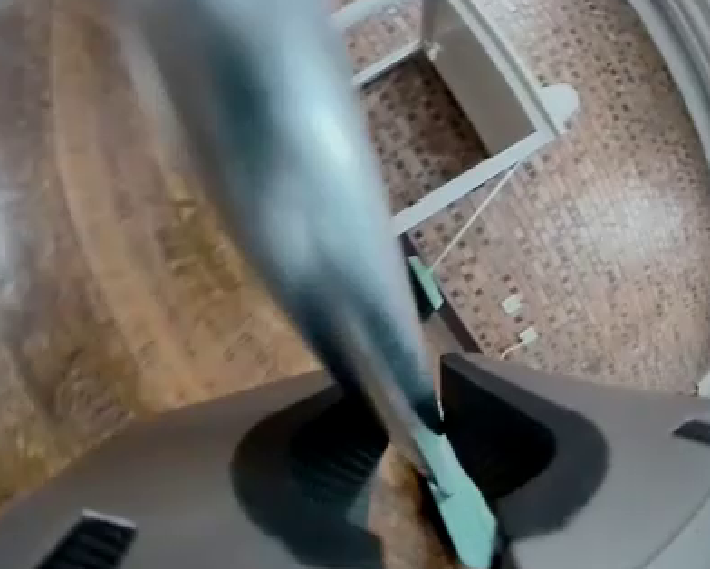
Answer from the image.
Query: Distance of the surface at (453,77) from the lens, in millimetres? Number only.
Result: 925
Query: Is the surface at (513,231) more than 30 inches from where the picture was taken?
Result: Yep.
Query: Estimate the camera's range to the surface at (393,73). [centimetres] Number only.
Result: 109.4
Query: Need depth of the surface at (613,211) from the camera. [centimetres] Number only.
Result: 111.1
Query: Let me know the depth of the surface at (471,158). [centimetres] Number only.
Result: 116.9
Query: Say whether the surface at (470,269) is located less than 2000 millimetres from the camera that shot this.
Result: Yep.
